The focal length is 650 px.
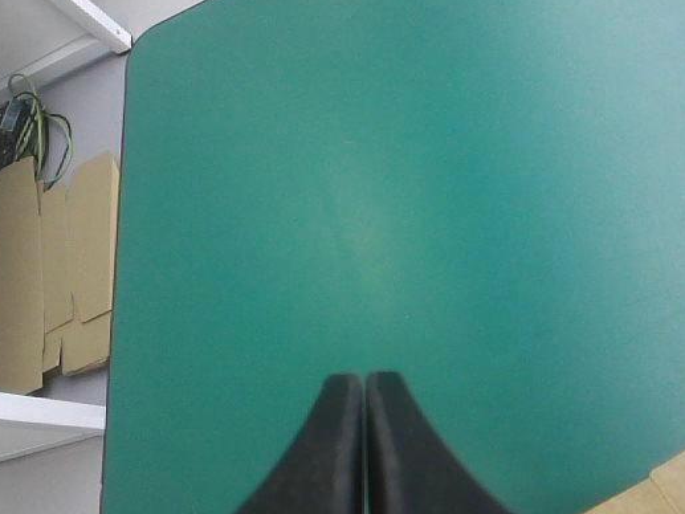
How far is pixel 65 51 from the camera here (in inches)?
84.63

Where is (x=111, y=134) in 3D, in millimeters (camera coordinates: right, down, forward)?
(-709, -378, 2043)

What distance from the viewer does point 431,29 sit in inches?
17.03

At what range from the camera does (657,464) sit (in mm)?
294

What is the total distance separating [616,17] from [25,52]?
2.21m

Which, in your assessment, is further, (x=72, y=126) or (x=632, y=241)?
(x=72, y=126)

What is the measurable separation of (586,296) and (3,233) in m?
2.23

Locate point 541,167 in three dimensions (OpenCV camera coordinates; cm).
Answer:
(11.2, -5.0, 36.6)

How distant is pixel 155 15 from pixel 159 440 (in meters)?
1.79

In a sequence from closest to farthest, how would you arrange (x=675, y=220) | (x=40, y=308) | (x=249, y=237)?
(x=675, y=220) < (x=249, y=237) < (x=40, y=308)

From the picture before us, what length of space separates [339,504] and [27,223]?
7.550ft

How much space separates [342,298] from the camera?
0.40 m

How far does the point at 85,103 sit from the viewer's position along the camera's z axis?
2.16 metres

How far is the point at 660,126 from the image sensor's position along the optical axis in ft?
1.12

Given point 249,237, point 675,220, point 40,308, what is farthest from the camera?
point 40,308

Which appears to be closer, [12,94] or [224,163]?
[224,163]

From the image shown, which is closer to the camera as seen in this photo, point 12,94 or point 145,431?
point 145,431

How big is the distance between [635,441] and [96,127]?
207.1cm

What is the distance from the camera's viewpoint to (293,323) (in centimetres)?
41.0

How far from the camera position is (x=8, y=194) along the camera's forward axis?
224.4 centimetres

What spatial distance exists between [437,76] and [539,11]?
71mm

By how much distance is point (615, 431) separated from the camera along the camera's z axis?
0.31 meters

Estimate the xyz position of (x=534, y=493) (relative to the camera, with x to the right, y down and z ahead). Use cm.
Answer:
(9.2, 11.3, 31.4)
